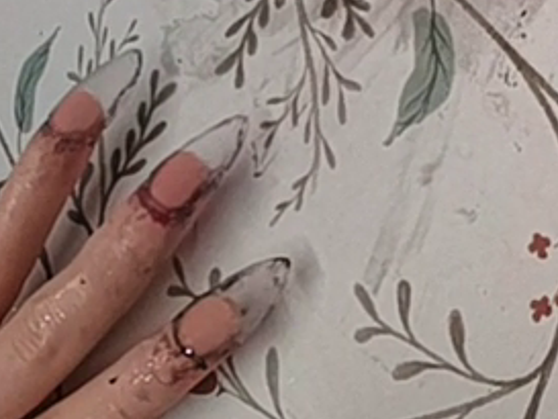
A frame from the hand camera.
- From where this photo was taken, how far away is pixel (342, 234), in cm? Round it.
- Around 13 cm.
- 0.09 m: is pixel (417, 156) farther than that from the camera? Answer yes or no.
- Yes.
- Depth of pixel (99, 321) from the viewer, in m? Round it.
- 0.13 m from the camera.
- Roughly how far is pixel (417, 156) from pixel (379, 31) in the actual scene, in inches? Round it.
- My estimate is 1 in.
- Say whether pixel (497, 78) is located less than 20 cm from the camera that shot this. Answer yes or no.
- Yes.
